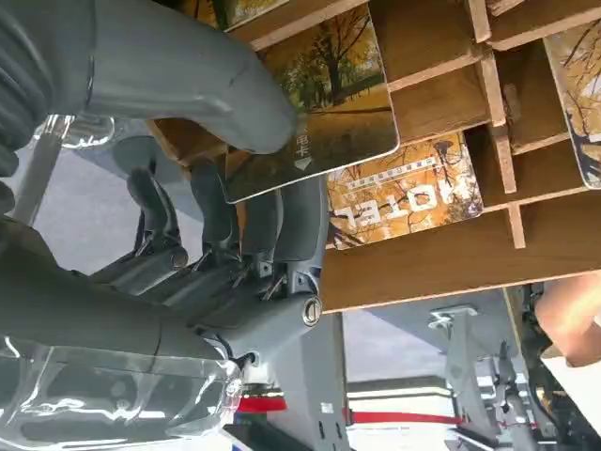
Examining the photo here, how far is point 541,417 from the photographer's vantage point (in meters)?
1.643

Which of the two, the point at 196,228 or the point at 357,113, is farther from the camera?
the point at 196,228

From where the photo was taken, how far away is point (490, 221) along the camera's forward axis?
0.160 metres

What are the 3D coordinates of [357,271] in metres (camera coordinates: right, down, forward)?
(0.025, 0.020, 0.181)

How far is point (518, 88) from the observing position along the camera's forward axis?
0.129m

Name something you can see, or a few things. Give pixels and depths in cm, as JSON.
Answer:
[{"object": "hotel key card", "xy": [314, 94], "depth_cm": 12.0}]

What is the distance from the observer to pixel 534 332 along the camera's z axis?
1788 mm

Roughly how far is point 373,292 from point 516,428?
5.953ft

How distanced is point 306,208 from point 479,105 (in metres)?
0.059

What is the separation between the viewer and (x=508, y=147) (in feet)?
0.404

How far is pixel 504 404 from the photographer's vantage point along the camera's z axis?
1.675 metres

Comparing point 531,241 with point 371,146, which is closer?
point 371,146

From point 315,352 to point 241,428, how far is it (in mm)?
311

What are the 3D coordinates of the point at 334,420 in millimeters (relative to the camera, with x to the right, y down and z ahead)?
(103, 592, 1226)

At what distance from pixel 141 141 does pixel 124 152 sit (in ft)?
0.317

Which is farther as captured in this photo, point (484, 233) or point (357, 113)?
point (484, 233)

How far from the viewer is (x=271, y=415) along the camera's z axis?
1.218 m

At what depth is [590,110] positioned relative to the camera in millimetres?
109
